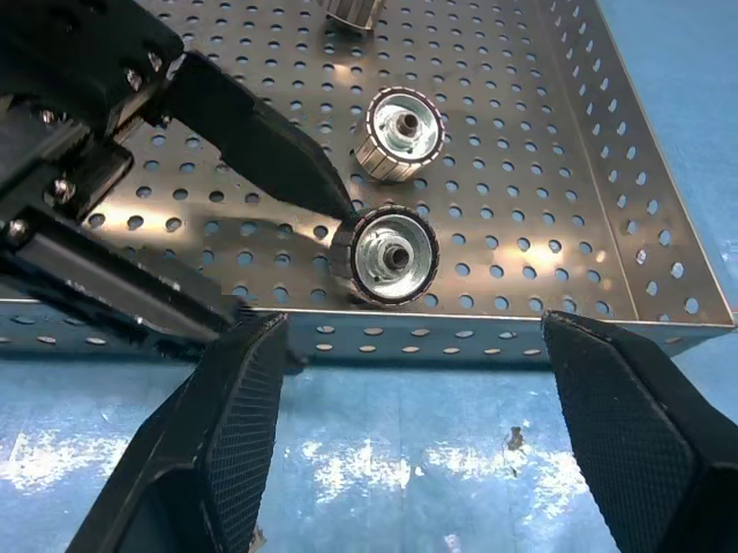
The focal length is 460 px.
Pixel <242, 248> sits 19.1 cm from the camera.
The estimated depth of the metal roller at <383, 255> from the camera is 17.4 cm.
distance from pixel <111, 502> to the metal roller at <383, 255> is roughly 13.0 cm
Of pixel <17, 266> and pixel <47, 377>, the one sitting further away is pixel <47, 377>.
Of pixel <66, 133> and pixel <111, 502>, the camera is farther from pixel <66, 133>.
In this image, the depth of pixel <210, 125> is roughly 16.2 cm.
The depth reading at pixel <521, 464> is 17.3 cm.
